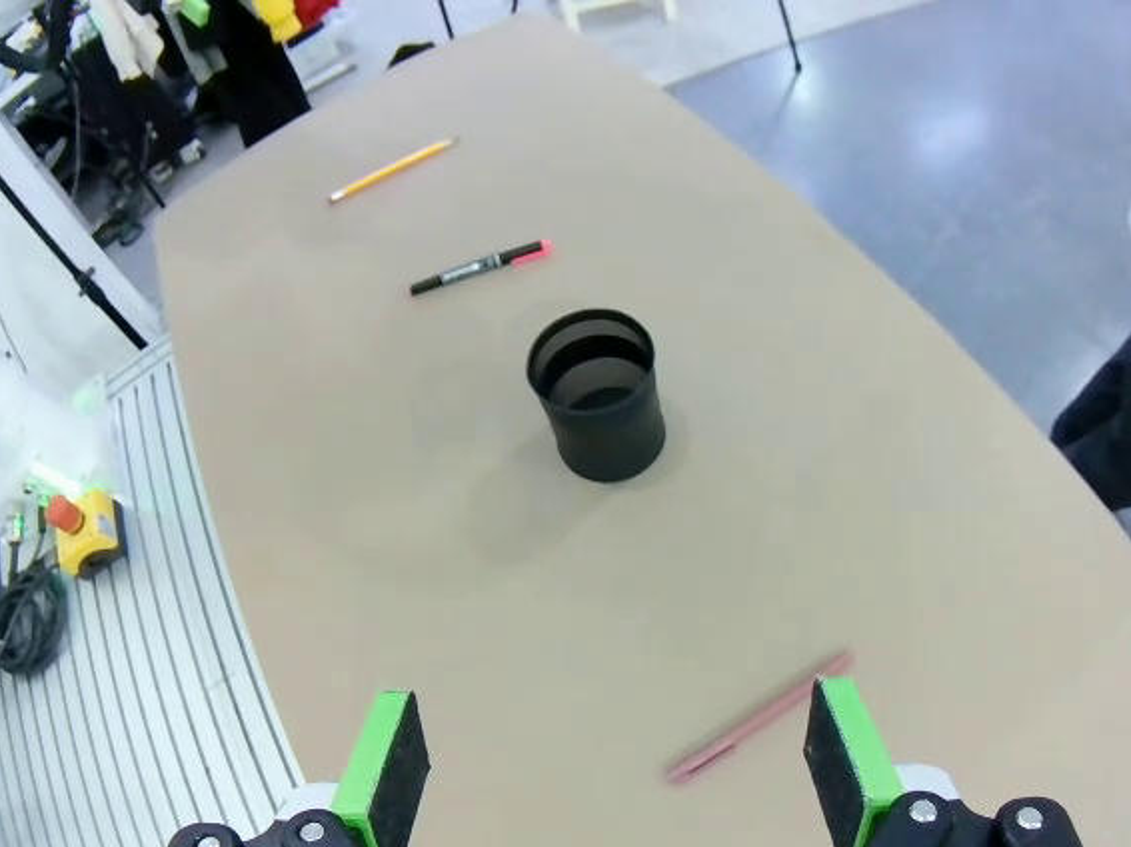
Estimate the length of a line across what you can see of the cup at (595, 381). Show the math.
Physical span ≈ 12.2 cm
Edges: (578, 311), (620, 480)
Apparent span = √((620 − 578)² + (480 − 311)²) = 174 px
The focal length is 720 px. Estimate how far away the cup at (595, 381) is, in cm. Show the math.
Depth = focal length × physical span ÷ apparent span = 720 × 12.2 ÷ 174 = 50.5 cm
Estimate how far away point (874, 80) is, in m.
2.112
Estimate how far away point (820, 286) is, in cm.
57.4
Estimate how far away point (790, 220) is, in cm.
60.9
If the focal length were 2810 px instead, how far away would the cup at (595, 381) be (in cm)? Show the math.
Depth = focal length × physical span ÷ apparent span = 2810 × 12.2 ÷ 174 = 197.0 cm
